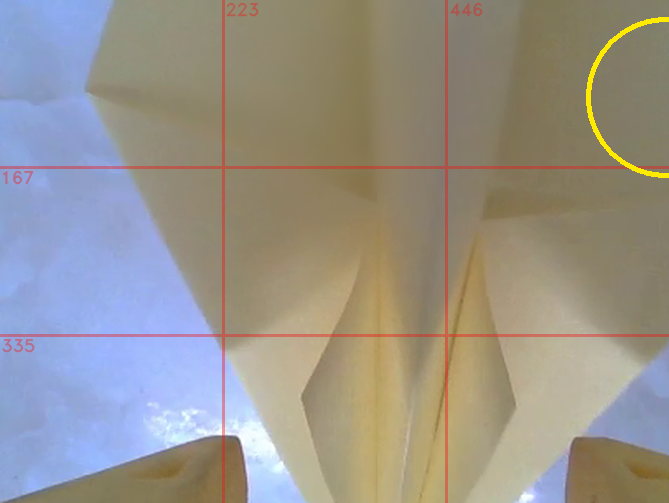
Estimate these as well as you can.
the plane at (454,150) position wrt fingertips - 1 cm right, 4 cm up and 2 cm forward
